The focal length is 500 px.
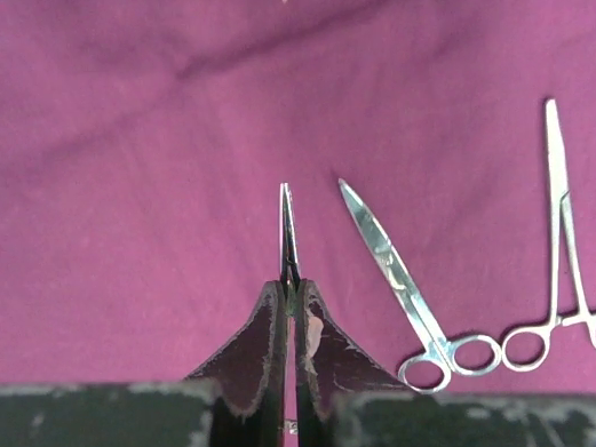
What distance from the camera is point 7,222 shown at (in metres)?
0.229

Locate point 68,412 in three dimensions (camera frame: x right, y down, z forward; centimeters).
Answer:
(-1.5, 1.2, 3.2)

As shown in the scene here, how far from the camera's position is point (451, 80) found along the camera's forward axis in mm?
194

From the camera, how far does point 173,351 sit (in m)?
0.261

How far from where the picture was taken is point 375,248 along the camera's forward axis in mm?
228

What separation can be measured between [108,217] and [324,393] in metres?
0.184

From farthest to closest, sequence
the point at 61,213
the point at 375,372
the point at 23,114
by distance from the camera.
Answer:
1. the point at 61,213
2. the point at 23,114
3. the point at 375,372

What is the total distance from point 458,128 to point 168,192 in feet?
0.416

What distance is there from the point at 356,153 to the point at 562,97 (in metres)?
0.084

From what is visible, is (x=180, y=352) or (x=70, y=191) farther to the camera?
(x=180, y=352)

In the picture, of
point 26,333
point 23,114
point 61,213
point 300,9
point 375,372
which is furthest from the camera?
point 26,333

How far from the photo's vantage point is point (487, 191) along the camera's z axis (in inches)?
8.45

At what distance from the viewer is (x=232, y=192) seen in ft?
0.720

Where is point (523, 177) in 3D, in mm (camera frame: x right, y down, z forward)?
(96, -20, 211)

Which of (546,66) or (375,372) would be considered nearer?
(375,372)

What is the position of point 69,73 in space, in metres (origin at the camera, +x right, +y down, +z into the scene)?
(-0.092, -0.060, 0.198)

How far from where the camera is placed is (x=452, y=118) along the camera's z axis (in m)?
0.200

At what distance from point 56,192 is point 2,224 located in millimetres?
34

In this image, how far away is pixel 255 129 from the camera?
0.675 feet

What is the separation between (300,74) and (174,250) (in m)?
0.101

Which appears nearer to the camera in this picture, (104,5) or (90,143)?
(104,5)

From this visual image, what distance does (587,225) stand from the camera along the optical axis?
0.721 feet
